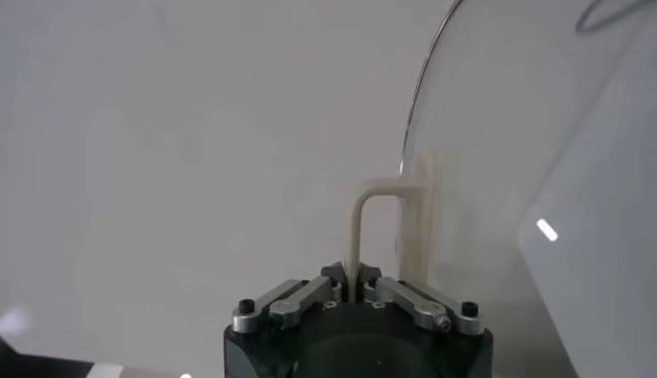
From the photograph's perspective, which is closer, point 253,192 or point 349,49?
point 349,49

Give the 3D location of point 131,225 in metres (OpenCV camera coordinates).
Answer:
(-0.378, 0.069, 0.647)

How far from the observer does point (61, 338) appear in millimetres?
835

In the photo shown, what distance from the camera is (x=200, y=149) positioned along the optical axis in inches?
21.68

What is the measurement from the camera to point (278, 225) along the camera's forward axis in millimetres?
623

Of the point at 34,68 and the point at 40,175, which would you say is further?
the point at 40,175

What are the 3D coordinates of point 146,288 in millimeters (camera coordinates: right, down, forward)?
(-393, 216, 730)

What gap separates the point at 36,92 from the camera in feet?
1.70

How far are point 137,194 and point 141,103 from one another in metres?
0.18

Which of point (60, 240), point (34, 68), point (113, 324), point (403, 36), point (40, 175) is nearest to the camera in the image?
point (403, 36)

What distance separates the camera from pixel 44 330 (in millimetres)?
823

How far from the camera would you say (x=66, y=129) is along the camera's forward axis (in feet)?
1.79

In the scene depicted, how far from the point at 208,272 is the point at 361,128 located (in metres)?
0.43

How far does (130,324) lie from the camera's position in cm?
78.8

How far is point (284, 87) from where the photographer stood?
0.48m

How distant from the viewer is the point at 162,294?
733 mm

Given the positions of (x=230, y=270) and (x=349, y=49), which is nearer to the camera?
(x=349, y=49)

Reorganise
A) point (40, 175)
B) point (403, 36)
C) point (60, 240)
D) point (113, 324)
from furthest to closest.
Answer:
point (113, 324) > point (60, 240) > point (40, 175) > point (403, 36)

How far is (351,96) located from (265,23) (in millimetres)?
147

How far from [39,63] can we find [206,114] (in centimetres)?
24.9

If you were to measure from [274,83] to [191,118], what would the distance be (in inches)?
5.77

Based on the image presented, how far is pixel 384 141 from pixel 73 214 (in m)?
0.60

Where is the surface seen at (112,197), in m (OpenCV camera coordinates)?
(-0.395, 0.015, 0.618)
